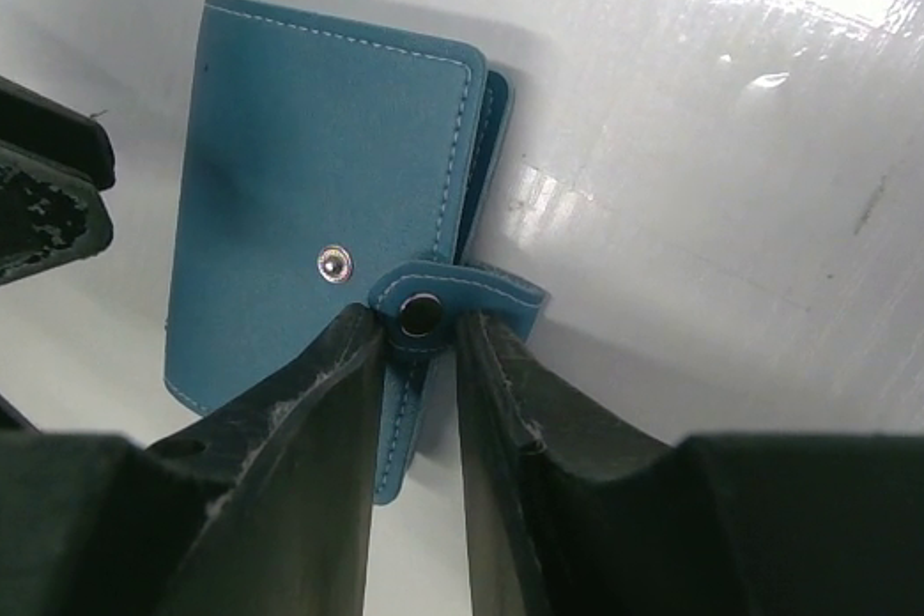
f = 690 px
<question>Does the end effector have to travel left to line up with the card holder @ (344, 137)?</question>
<answer>yes</answer>
<question>Distance the end effector must still advance to come level with the card holder?</question>
<answer>3.0 cm</answer>
